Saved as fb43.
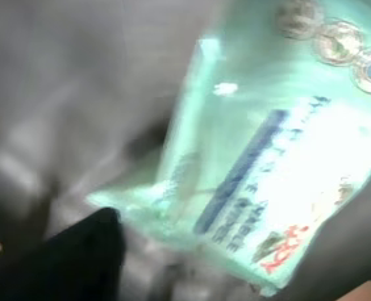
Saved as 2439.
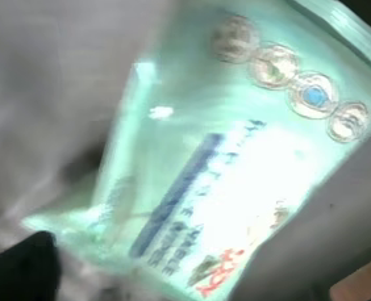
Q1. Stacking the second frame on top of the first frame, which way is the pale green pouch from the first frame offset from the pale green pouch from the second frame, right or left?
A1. Right.

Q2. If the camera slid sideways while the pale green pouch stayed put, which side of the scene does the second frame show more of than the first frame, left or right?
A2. Right.

